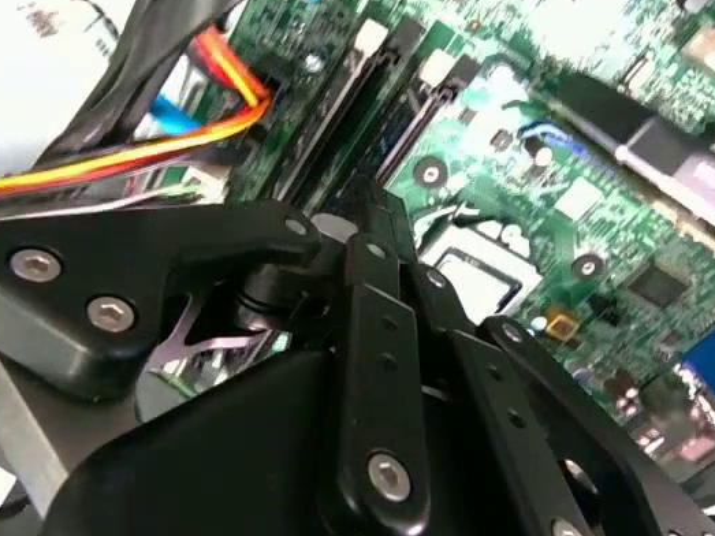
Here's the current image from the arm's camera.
Operator: How far off is the spot at (x=230, y=326) from whoever took this picture?
A) 20.4 cm B) 11.3 cm
Robot: B)
Operator: Measured from the camera, is the spot at (x=648, y=32) farther than the spot at (x=397, y=328)?
A) Yes B) No
Robot: A)
Operator: I want the one farther from the camera, the spot at (x=587, y=21) or the spot at (x=246, y=379).
A) the spot at (x=246, y=379) B) the spot at (x=587, y=21)
Robot: B)
Operator: Estimate the distance that separates the spot at (x=246, y=379) and the spot at (x=230, y=326).
A) 1.1 cm B) 2.0 cm C) 6.5 cm D) 3.6 cm
Robot: D)
